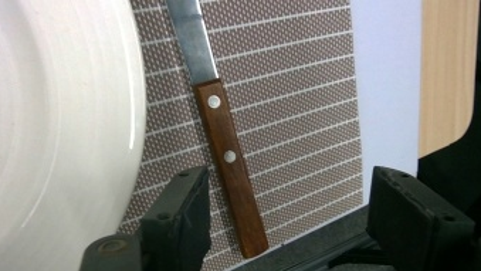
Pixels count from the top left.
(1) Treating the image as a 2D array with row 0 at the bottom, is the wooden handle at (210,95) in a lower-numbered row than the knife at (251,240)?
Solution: no
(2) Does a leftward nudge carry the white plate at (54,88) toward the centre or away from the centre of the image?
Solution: away from the centre
